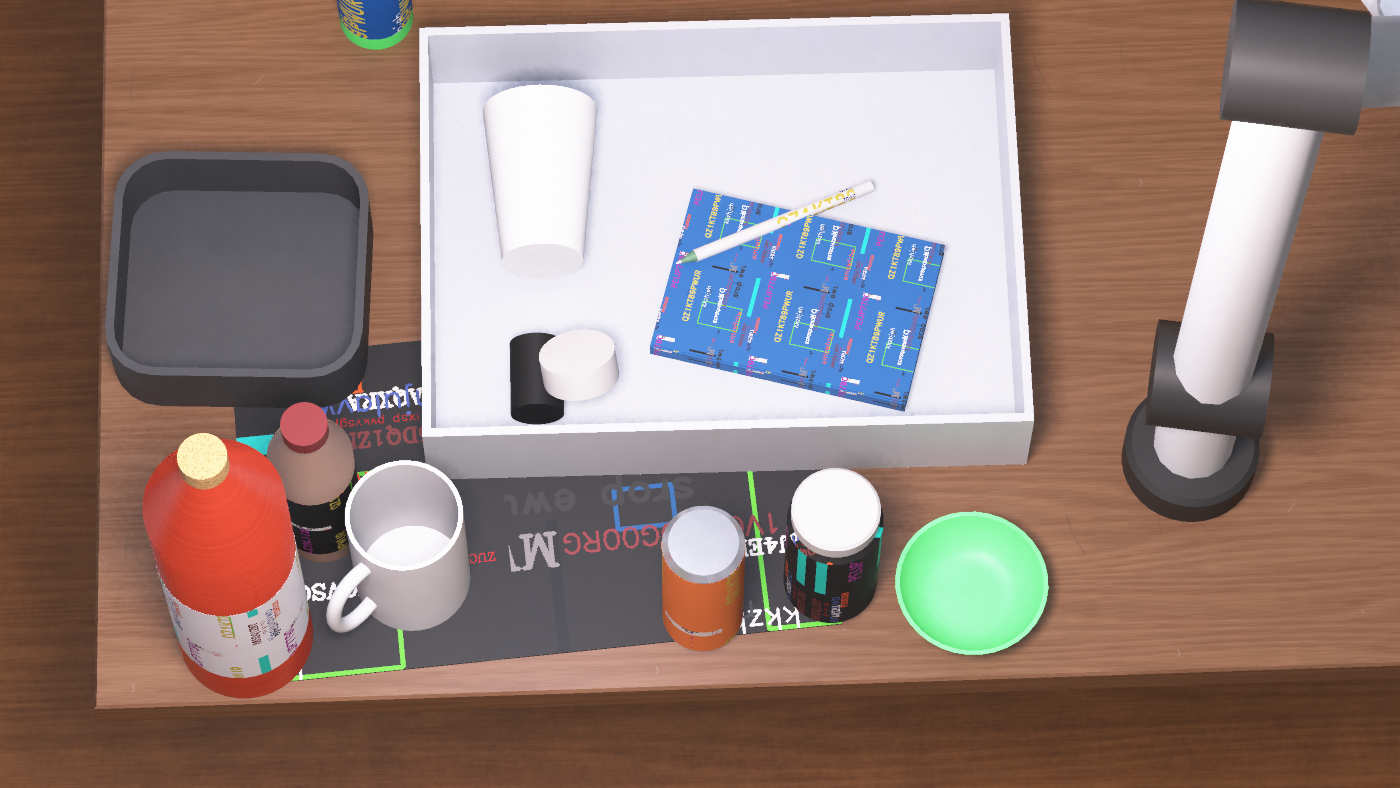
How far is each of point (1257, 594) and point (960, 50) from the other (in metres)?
0.431

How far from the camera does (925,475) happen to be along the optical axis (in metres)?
3.141

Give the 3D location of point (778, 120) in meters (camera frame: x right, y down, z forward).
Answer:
(0.054, -0.188, 3.239)

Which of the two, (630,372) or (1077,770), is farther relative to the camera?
(1077,770)

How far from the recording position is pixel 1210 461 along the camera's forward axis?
3.078 meters

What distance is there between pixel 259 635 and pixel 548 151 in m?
0.400

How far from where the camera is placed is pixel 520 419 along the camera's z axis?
3.141 meters

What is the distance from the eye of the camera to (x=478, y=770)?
3747mm

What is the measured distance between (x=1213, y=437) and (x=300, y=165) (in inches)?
25.36

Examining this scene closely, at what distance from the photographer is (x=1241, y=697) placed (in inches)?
148.55

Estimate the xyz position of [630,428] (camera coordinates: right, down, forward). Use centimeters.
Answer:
(-4.5, 2.3, 307.1)

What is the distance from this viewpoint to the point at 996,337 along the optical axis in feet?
10.420

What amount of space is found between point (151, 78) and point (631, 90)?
333mm

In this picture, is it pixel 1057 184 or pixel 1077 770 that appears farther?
pixel 1077 770

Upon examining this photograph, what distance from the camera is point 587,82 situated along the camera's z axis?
10.663ft

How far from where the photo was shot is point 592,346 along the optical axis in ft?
10.195

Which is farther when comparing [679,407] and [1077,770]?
[1077,770]

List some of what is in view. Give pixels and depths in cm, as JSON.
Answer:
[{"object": "bowl", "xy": [971, 583], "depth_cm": 310.7}, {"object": "can", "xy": [703, 578], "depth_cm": 296.9}]
